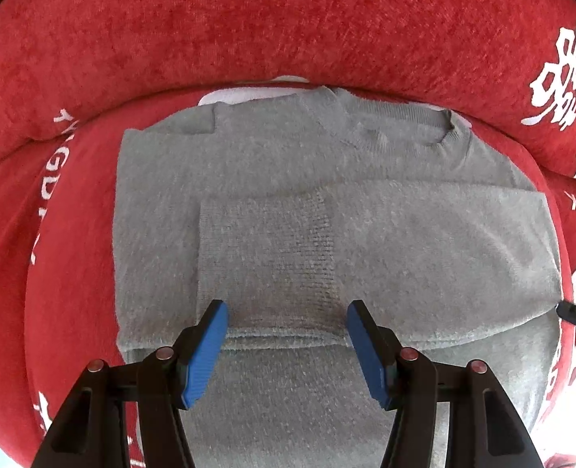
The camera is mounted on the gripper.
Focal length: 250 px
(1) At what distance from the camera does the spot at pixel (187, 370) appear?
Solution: 6.7 centimetres
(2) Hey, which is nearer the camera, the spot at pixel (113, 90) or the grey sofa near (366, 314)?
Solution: not in view
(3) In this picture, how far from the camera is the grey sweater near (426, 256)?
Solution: 14.0 centimetres
